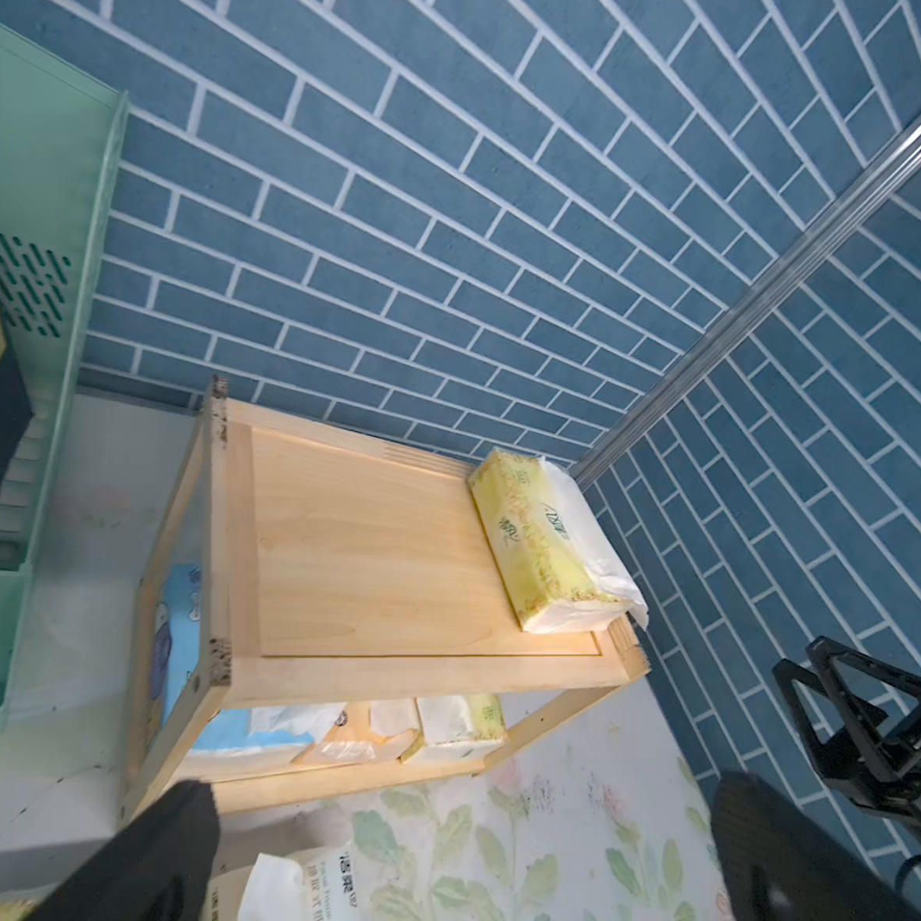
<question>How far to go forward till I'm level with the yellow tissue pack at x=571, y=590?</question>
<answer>0.217 meters</answer>
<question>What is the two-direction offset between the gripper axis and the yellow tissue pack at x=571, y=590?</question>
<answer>0.071 meters to the right, 0.127 meters down</answer>
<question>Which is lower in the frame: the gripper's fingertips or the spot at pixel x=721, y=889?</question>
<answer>the spot at pixel x=721, y=889</answer>
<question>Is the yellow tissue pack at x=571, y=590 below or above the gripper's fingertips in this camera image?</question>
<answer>above</answer>
